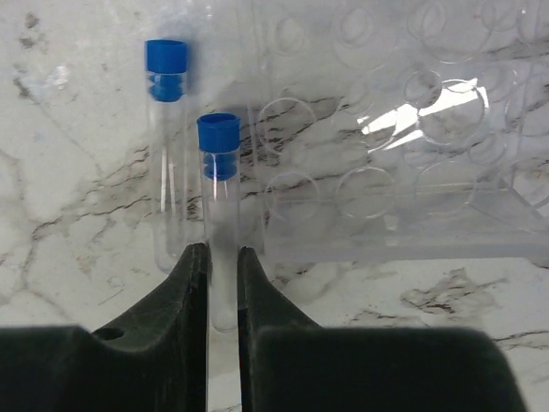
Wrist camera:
Need depth of the spot at pixel (138, 265) from the camera. Use metres. A rough figure will do.
Answer: 0.16
What's the camera's distance to the spot at pixel (277, 133) (metres)? A rough figure will do.
Answer: 0.13
What's the range from the camera to the spot at pixel (58, 210) (metres)? A rough figure will do.
Answer: 0.16
Is the spot at pixel (88, 187) more distant from the camera than 0.3 meters?
Answer: nope
What distance separates the spot at pixel (88, 187) from the spot at pixel (310, 169) (metres)? A rough figure will do.
Answer: 0.08
